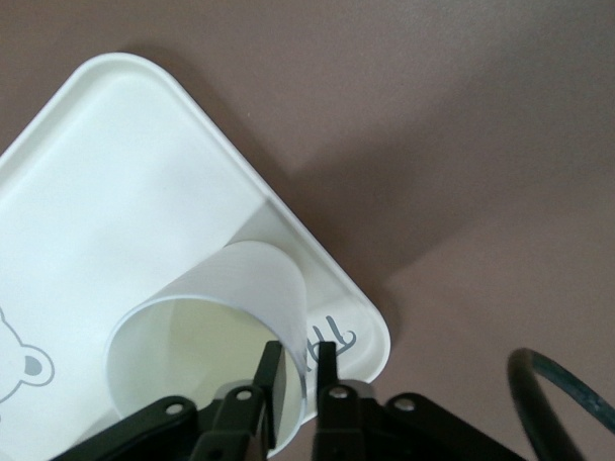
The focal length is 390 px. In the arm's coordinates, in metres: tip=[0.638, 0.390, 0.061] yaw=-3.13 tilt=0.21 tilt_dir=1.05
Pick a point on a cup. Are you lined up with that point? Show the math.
Cup: pixel (192, 342)
Where the gripper would land: (300, 362)
Gap right in the picture ≈ -0.057 m
Gap up in the picture ≈ -0.008 m (as if seen from straight overhead; perspective puts the point's pixel above the landing spot)
Picture right, in the arm's axes = (cos(yaw), sin(yaw)) = (cos(-3.13), sin(-3.13)) = (-1.000, -0.012)
Picture up, in the arm's axes = (-sin(yaw), cos(yaw)) = (0.012, -1.000)
Move = gap right * picture right + gap up * picture up = -0.057 * (-1.000, -0.012) + (-0.008) * (0.012, -1.000) = (0.057, 0.009) m
Target = tip + move = (0.638, 0.390) + (0.057, 0.009) = (0.695, 0.399) m
Length of the move = sqrt(0.057^2 + 0.009^2) = 0.058 m
Lined up (within 0.02 m)? 0.058 >= 0.02, so no
